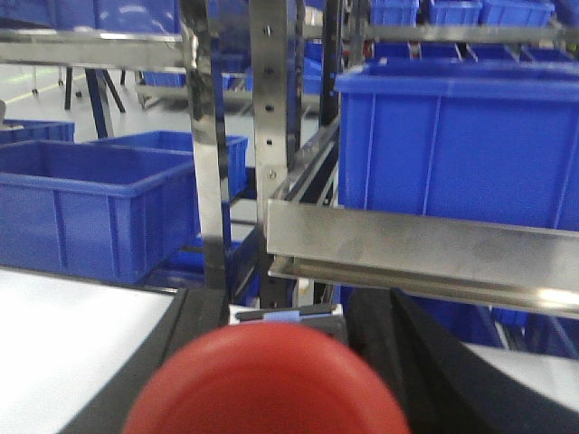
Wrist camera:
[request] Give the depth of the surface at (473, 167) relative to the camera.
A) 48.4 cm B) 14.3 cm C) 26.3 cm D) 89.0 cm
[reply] A
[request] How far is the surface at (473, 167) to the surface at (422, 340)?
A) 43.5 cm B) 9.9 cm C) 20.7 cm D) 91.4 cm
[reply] A
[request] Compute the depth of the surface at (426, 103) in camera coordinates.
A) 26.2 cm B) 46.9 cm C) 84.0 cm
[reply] B
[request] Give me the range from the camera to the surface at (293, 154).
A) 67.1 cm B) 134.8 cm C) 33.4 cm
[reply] A
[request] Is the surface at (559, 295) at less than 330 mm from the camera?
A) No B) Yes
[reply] A
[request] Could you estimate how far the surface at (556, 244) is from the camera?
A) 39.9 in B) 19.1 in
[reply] B
